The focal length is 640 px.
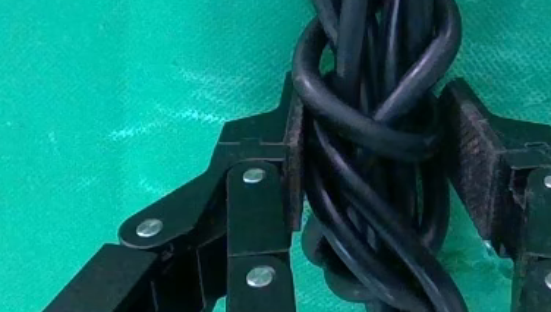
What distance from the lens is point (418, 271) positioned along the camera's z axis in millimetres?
143

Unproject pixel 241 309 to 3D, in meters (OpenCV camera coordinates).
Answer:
(-0.005, 0.021, 0.094)

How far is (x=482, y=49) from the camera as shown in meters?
0.15

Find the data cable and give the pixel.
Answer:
[371, 47]

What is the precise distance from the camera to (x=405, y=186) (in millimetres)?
150

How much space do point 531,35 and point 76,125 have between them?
12.7cm

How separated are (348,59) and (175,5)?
55 millimetres

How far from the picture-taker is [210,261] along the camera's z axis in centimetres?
11.9

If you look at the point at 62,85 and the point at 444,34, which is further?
the point at 62,85

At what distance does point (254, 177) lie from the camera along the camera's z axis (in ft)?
0.40

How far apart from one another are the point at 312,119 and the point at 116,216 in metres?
0.08

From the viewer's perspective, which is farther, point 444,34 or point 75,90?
point 75,90

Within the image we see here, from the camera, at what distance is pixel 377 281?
148mm

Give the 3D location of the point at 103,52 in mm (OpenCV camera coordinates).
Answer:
(-47, -29, 181)

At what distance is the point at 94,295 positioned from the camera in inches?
3.88

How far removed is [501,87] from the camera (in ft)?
0.49

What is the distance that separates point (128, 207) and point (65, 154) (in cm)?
2.5
